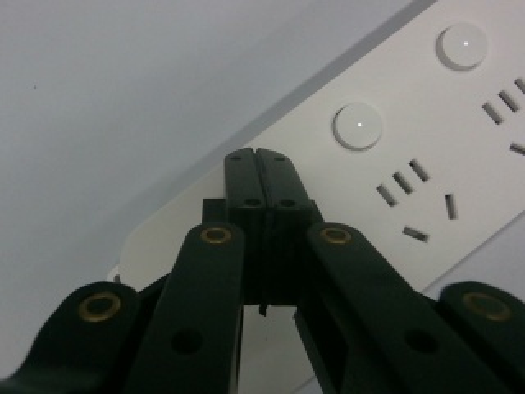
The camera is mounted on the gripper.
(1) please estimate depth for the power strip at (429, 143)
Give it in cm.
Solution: That's 10.8 cm.
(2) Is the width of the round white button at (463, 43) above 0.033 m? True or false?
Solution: False.
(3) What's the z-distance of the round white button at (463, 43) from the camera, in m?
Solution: The camera is 0.109 m from the round white button at (463, 43).
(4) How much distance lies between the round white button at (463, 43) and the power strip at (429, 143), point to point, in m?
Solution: 0.033 m
